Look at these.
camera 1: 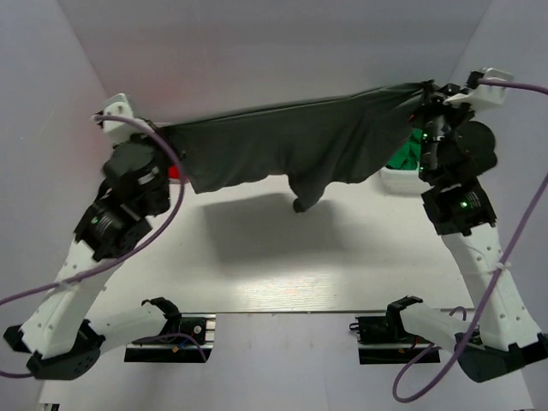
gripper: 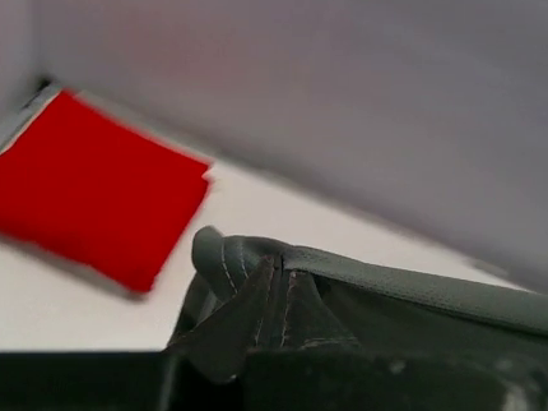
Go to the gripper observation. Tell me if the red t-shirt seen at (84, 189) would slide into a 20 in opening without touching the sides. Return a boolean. True
